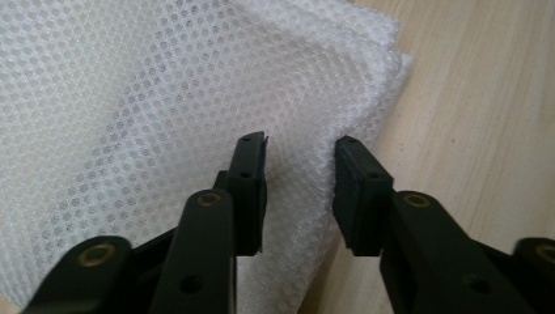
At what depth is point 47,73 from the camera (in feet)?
0.439

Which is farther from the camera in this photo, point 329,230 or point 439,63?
point 439,63

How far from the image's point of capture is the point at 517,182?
0.116 meters

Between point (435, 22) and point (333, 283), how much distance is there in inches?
4.88

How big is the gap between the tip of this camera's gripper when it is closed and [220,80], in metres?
0.052

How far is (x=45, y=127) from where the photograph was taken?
0.132m

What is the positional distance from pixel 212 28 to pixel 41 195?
0.101 meters

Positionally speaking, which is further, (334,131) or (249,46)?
(249,46)

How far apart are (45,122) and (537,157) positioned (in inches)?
8.59

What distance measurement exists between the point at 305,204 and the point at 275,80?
0.183ft

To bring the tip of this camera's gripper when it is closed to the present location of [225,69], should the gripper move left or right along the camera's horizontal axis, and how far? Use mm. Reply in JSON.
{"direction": "left", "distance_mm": 33}

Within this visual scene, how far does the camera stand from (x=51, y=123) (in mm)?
133

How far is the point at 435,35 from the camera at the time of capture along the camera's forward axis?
0.129 m

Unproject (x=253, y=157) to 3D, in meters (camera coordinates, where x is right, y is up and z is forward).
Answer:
(-0.007, 0.000, 0.087)

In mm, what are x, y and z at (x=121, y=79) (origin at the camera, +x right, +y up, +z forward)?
(-72, 36, 130)

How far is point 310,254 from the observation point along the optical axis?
0.328ft

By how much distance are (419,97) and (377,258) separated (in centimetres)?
7.1

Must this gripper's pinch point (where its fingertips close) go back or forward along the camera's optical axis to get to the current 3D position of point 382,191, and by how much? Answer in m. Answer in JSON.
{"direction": "back", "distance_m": 0.037}

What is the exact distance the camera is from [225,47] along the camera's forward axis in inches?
5.05

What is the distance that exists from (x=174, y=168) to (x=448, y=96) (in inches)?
4.75

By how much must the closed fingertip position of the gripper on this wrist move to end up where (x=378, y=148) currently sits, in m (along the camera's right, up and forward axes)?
(0.033, 0.006, 0.008)

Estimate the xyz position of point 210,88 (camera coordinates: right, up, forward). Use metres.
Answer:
(-0.029, 0.030, 0.123)

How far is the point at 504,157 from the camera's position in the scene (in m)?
0.118

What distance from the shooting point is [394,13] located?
0.431ft
